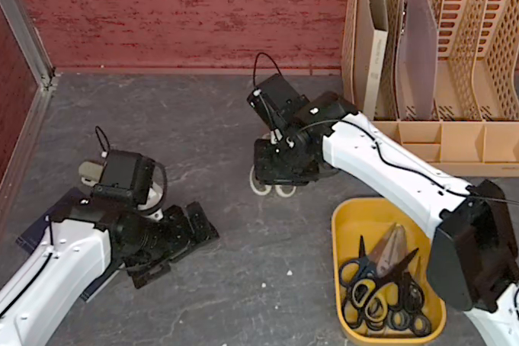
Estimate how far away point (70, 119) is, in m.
1.16
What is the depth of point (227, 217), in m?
1.00
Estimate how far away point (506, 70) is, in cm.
112.0
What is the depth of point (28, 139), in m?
1.17
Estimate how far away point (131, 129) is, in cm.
113.7
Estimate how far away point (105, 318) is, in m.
0.89
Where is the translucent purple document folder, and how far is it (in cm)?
(418, 90), 119.0 cm
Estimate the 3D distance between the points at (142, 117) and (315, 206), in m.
0.41
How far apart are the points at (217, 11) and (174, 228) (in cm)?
53.7
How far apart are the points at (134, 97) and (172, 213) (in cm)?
47.6
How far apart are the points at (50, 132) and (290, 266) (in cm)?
57.0
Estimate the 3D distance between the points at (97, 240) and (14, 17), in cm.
73.2
